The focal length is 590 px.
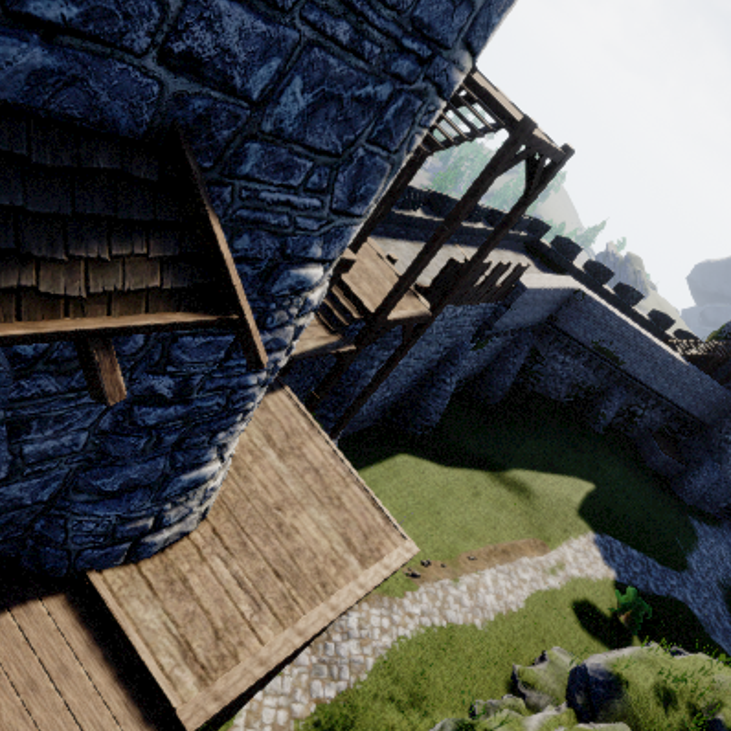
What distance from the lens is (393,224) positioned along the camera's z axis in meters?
22.2

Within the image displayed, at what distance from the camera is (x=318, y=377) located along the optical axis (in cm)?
1827

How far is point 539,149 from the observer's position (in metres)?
13.7

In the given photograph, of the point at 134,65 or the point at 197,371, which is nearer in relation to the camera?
the point at 134,65

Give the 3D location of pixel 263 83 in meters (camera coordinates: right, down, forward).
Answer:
(-0.68, -1.98, 4.39)

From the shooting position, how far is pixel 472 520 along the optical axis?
79.7 feet

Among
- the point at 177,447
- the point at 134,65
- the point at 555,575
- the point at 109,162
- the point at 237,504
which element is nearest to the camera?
the point at 134,65

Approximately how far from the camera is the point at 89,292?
412 cm

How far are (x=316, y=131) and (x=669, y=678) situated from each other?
1581 cm

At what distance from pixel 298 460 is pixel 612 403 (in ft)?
100

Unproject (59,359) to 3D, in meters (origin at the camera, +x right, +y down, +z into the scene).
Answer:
(-2.48, -0.04, 5.32)

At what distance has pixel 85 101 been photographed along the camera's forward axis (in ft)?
12.3

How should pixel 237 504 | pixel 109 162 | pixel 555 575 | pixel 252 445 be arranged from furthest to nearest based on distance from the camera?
pixel 555 575 > pixel 252 445 > pixel 237 504 > pixel 109 162

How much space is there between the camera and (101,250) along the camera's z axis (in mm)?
4119

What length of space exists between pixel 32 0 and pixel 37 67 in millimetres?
337

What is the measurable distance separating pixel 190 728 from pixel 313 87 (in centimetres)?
681

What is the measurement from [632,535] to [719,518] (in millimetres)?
15473

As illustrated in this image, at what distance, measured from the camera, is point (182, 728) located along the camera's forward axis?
690 cm

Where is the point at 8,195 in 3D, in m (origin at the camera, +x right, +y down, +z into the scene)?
(-1.93, -0.93, 3.62)

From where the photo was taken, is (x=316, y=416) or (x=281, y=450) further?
(x=316, y=416)

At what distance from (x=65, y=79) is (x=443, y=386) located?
80.0ft

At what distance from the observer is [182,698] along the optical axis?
712 centimetres

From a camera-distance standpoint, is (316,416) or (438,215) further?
(438,215)
